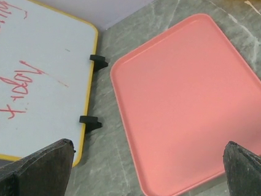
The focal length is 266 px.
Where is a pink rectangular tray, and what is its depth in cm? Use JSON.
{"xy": [193, 87], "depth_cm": 43.7}
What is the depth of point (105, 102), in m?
0.513
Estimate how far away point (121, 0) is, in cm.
60.1
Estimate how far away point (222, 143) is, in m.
0.370
